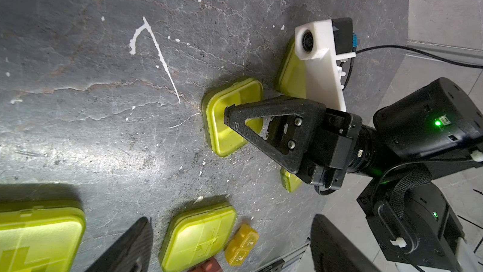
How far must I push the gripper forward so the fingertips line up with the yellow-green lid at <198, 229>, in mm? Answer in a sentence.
Along the tool axis, the yellow-green lid at <198, 229> sits beyond the tool tip by 91 millimeters.
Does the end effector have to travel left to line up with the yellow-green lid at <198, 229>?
Yep
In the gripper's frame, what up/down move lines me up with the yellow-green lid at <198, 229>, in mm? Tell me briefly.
Move 128 millimeters down.
